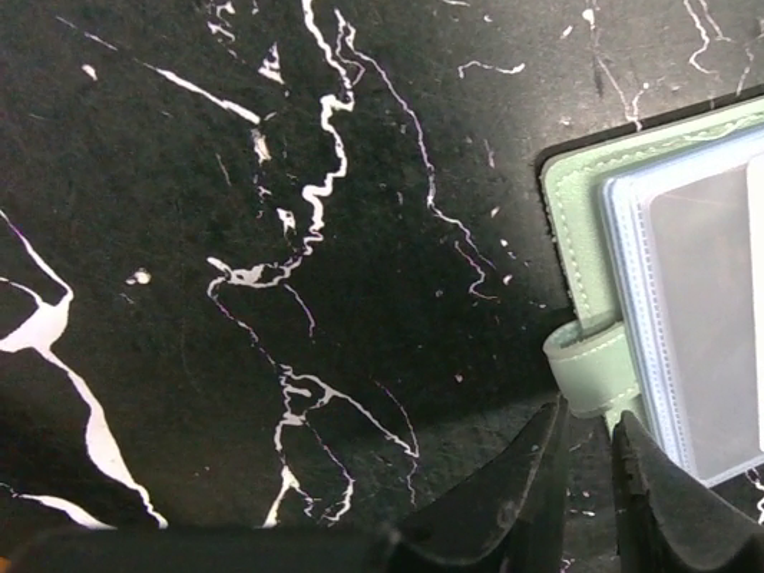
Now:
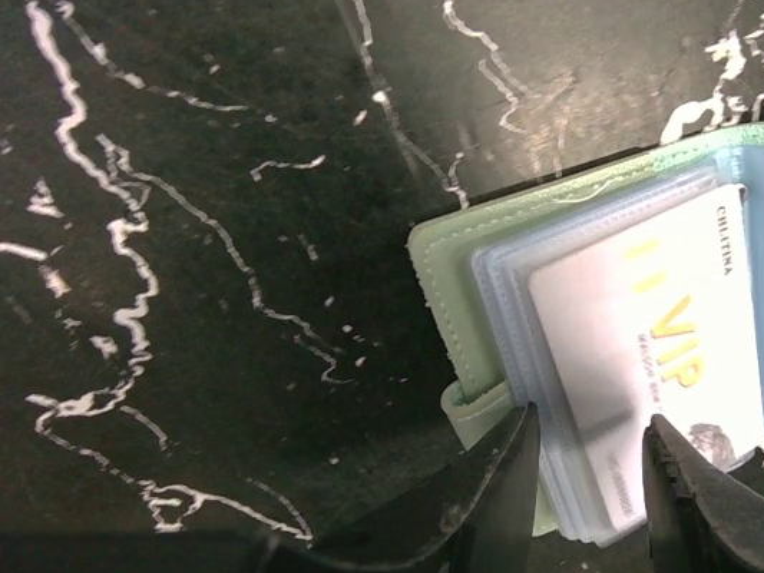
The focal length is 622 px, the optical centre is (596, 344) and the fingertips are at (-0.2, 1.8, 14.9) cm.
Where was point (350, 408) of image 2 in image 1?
[487, 326]
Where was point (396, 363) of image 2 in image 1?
[538, 286]
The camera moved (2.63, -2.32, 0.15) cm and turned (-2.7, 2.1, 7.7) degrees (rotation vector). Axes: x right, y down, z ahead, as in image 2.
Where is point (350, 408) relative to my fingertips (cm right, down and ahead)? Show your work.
Match in image 1: (487, 326)
Lens distortion: small
With the camera's turn undone = (487, 326) rotated by (2.7, -2.1, -7.7) degrees = (460, 313)
Parallax in x = 460 - 350 = 110 px
Pixels from centre = 460 - 596 = -136 px
Depth = (focal length * move right - pixels from centre * move ahead) / parallax = (622 * 2.63 - (-136) * 0.15) / 110 = (1635.86 - (-20.4)) / 110 = 1656.26 / 110 = 15.1 cm
Right of the camera = (x - centre x) * depth / focal length = (350 - 596) * 15.1 / 622 = -6.0 cm
Down from the camera = (y - centre y) * depth / focal length = (408 - 344) * 15.1 / 622 = 1.6 cm
Offset = (right, down, depth) - fingertips = (-6.0, 1.6, 15.1) - (-0.2, 1.8, 14.9) = (-5.8, -0.2, 0.2) cm
Is that point where the fingertips would close? no
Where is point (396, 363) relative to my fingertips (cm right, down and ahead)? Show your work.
Match in image 1: (538, 286)
Lens distortion: small
With the camera's turn undone = (538, 286) rotated by (2.7, -2.1, -7.7) degrees = (505, 266)
Parallax in x = 505 - 396 = 109 px
Pixels from centre = 505 - 596 = -91 px
Depth = (focal length * move right - pixels from centre * move ahead) / parallax = (622 * 2.63 - (-91) * 0.15) / 109 = (1635.86 - (-13.65)) / 109 = 1649.51 / 109 = 15.1 cm
Right of the camera = (x - centre x) * depth / focal length = (396 - 596) * 15.1 / 622 = -4.9 cm
Down from the camera = (y - centre y) * depth / focal length = (363 - 344) * 15.1 / 622 = 0.5 cm
Offset = (right, down, depth) - fingertips = (-4.9, 0.5, 15.1) - (-0.2, 1.8, 14.9) = (-4.7, -1.3, 0.2) cm
Is that point where the fingertips would close? maybe
